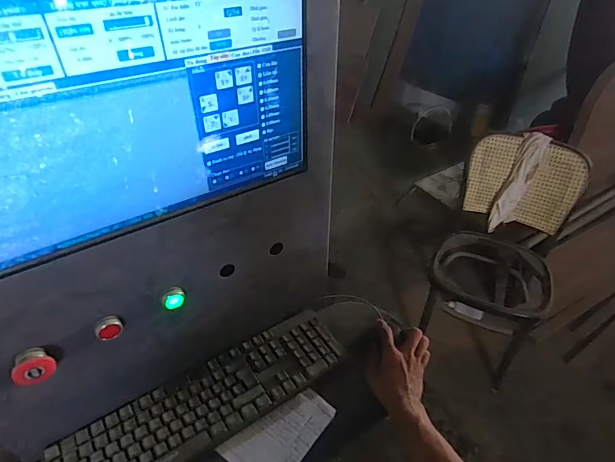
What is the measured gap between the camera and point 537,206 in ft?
5.02

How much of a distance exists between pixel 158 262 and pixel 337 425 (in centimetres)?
114.9

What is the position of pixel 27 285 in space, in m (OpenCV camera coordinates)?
(-0.285, 0.055, 0.436)

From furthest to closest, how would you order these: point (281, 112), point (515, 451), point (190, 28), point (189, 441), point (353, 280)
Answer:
point (353, 280), point (515, 451), point (189, 441), point (281, 112), point (190, 28)

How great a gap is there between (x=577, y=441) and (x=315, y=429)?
1.37m

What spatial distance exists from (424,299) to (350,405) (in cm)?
53.4

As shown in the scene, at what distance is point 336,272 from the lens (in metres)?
2.04

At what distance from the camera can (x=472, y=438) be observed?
5.020 feet

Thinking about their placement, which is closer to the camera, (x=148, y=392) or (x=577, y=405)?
(x=148, y=392)

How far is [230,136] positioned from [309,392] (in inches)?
16.36

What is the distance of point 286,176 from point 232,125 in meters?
0.11

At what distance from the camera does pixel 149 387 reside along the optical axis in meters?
0.63

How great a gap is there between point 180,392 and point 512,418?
1.41 metres

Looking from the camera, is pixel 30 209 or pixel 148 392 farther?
pixel 148 392

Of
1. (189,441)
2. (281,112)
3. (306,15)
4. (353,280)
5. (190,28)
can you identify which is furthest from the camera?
(353,280)

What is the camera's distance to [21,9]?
319mm

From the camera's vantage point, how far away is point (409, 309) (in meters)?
1.79

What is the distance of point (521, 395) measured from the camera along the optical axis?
156.5 cm

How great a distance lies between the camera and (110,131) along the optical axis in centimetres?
40.2

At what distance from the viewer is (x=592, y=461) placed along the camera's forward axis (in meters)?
1.42

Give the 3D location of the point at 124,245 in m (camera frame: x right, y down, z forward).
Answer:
(-0.209, 0.016, 0.484)

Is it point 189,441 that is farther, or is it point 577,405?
point 577,405

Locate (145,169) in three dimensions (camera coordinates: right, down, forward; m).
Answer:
(-0.171, -0.066, 0.446)
